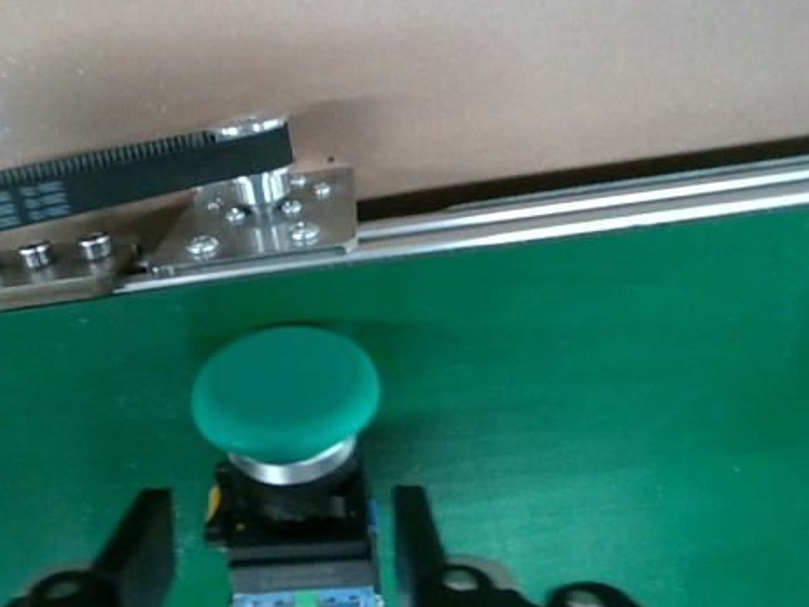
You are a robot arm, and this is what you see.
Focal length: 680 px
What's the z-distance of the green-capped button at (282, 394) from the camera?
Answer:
approximately 0.147 m
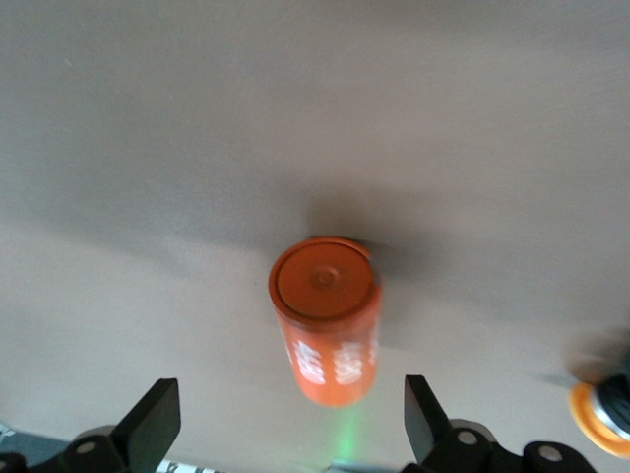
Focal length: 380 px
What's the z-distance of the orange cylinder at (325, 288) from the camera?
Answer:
approximately 0.149 m
